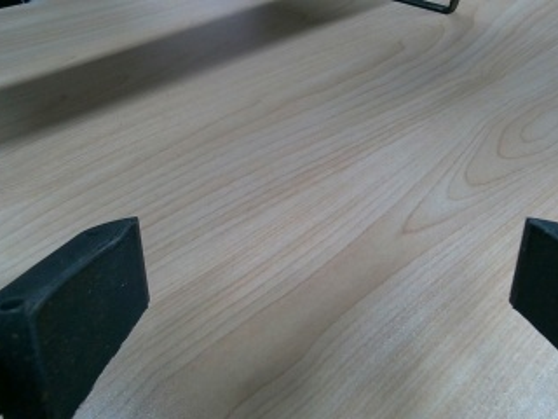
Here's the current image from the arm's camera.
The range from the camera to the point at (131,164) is 19.1 centimeters.
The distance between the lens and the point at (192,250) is 15.2 centimeters.
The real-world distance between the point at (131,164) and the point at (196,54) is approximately 12.3 centimeters.
